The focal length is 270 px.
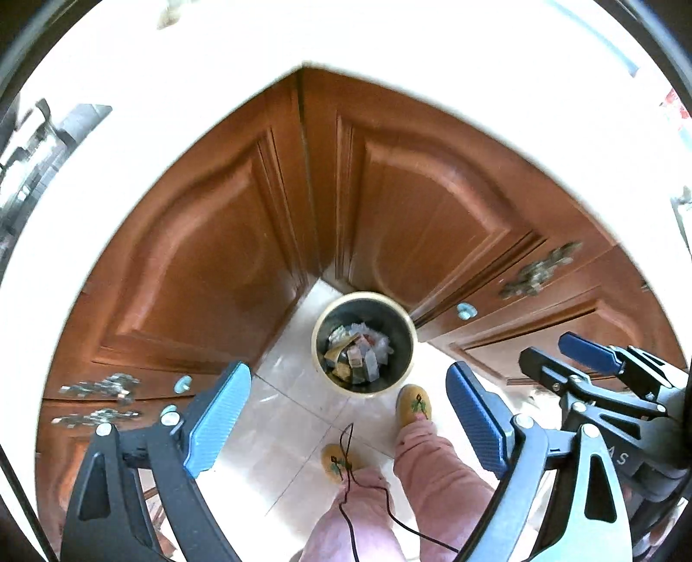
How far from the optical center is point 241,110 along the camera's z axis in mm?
175

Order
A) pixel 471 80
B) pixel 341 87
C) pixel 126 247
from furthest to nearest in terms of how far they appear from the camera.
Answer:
1. pixel 341 87
2. pixel 126 247
3. pixel 471 80

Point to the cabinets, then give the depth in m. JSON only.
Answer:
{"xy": [208, 242], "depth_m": 0.255}

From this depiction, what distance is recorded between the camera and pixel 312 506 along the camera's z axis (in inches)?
24.05

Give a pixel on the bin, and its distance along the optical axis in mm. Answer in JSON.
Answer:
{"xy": [365, 347], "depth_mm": 700}

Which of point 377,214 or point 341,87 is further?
point 377,214

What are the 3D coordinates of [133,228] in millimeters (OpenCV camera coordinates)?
(-155, -47, 146)

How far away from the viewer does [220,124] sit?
0.542 feet

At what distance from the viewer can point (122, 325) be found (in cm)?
17.8

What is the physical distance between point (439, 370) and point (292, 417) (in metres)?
0.46

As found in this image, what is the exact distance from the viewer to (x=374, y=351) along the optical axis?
2.325 feet

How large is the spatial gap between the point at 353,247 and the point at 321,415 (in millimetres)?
489

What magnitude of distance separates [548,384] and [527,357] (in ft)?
0.09

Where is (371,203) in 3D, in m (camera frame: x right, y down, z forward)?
(0.037, -0.123, 0.351)

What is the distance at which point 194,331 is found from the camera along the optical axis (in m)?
0.32

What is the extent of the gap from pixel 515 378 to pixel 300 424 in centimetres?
62.5

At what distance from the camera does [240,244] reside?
12.66 inches

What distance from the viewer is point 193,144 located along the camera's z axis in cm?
15.4

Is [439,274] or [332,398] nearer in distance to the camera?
[439,274]
